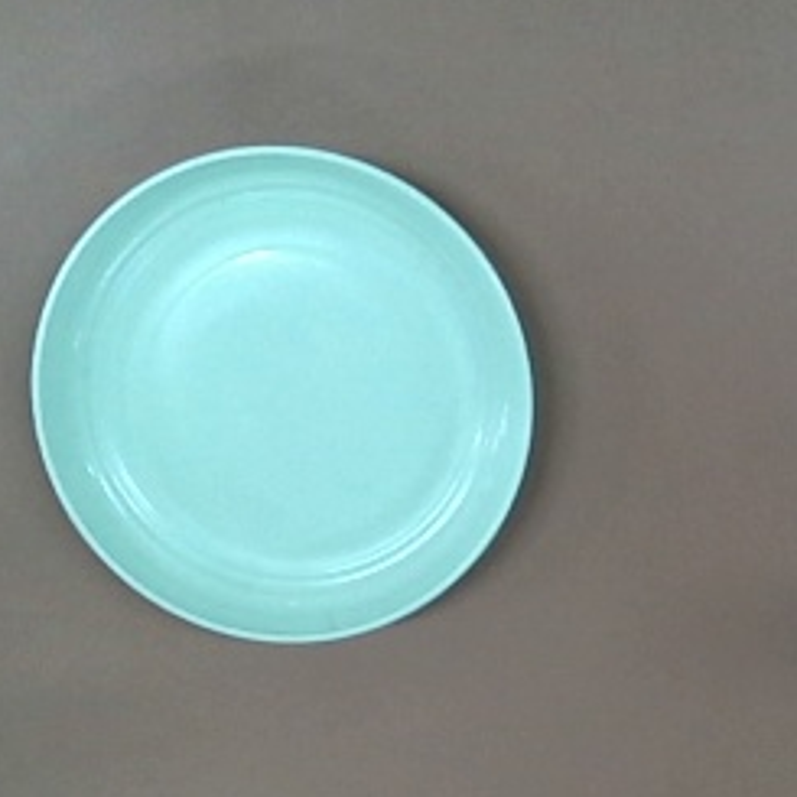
The round pale mint-green plate is approximately 197 millimetres in width.
The round pale mint-green plate lies at roughly 519 millimetres from the camera.
